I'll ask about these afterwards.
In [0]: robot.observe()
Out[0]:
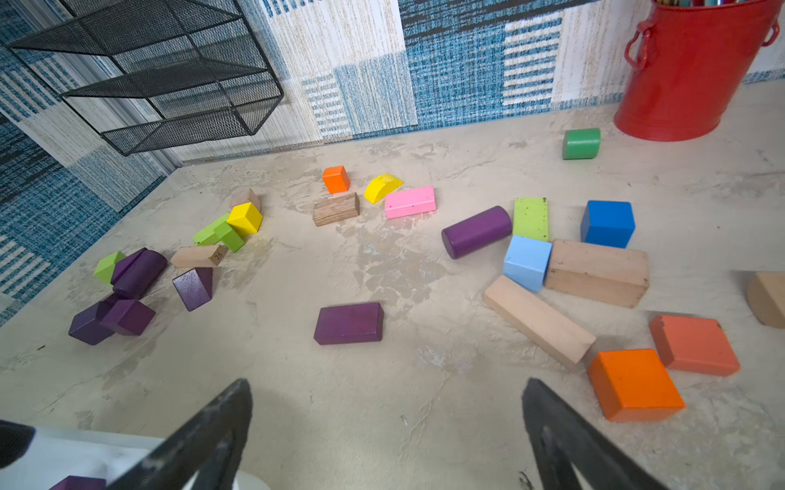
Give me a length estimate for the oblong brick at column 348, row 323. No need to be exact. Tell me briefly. Somewhere around 6 centimeters.
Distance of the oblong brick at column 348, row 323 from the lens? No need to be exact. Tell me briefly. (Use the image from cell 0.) Roughly 24 centimeters from the viewpoint.
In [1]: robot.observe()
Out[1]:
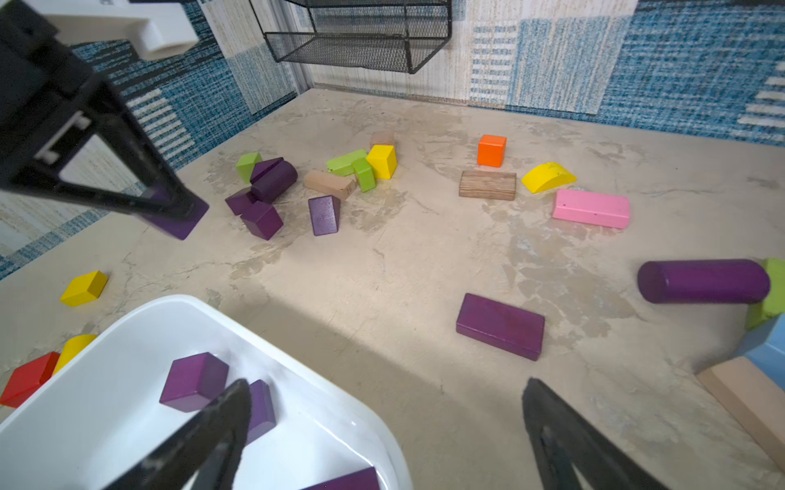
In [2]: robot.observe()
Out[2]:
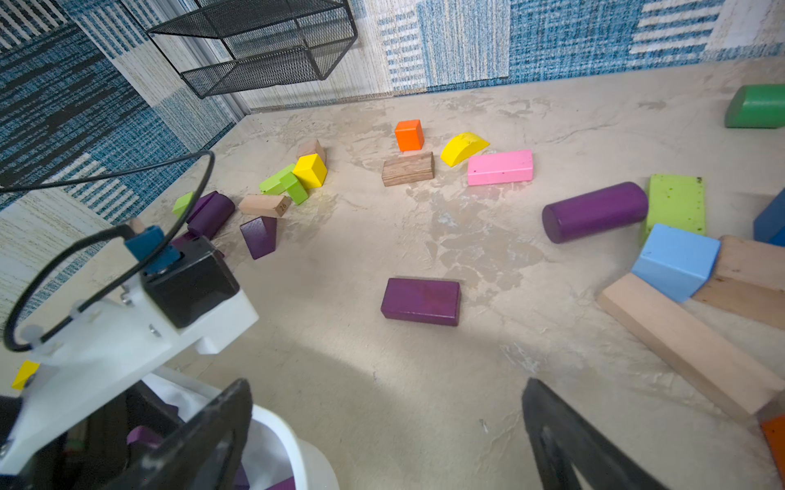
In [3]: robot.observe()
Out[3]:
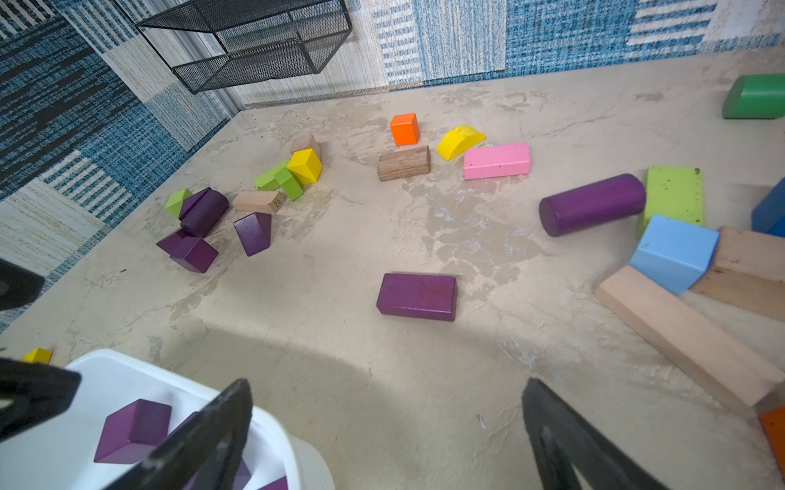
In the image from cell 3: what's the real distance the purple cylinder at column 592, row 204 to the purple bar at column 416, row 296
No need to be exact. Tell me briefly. Estimated: 14 centimeters.
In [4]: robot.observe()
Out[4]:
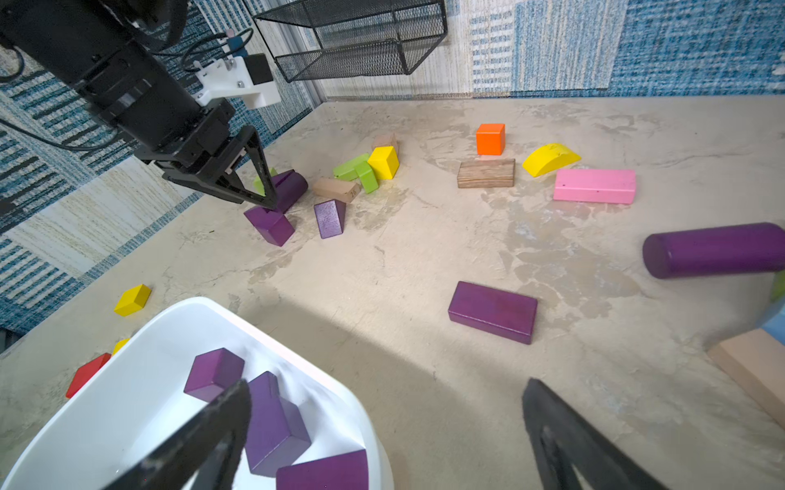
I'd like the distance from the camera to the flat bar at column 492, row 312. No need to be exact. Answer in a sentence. It's 20 centimeters away.
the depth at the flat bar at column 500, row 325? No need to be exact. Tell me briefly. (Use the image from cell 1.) 21 centimeters.
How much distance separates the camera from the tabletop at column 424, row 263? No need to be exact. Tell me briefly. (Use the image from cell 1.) Approximately 27 centimeters.
